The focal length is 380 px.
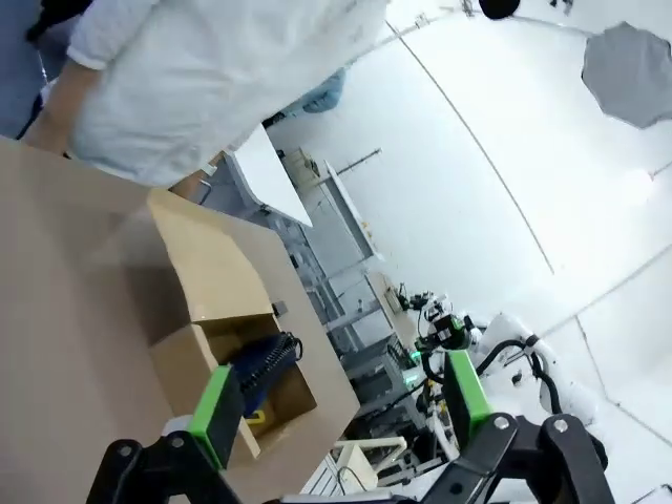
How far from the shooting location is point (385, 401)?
243.2 cm

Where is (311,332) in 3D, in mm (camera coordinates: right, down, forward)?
(-71, 202, 1012)

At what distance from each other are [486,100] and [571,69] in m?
1.312

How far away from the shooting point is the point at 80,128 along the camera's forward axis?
0.469 meters

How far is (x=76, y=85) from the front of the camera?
1.338ft

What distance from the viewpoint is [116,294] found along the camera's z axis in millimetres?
431

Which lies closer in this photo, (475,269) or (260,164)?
(260,164)

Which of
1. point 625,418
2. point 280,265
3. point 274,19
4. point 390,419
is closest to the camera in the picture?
point 274,19

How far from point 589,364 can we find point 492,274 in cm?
164.2

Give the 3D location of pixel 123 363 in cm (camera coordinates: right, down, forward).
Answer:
(-25.3, 12.5, 38.8)

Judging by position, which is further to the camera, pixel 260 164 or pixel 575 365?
pixel 575 365

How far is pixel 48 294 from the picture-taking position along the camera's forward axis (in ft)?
1.071

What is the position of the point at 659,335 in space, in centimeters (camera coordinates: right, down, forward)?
(388.1, 93.9, 332.8)

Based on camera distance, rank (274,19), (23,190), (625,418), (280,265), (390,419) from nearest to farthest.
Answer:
(23,190), (274,19), (280,265), (390,419), (625,418)

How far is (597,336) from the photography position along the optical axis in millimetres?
3622

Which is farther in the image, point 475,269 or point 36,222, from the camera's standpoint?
point 475,269

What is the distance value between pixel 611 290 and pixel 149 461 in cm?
474.5

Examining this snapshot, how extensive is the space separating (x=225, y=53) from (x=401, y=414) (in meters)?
2.689

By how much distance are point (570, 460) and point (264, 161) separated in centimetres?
146.7

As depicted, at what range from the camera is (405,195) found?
432.6cm

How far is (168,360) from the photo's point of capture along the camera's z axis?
431mm

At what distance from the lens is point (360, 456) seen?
130.9 centimetres

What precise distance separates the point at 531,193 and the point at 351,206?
2.159 meters
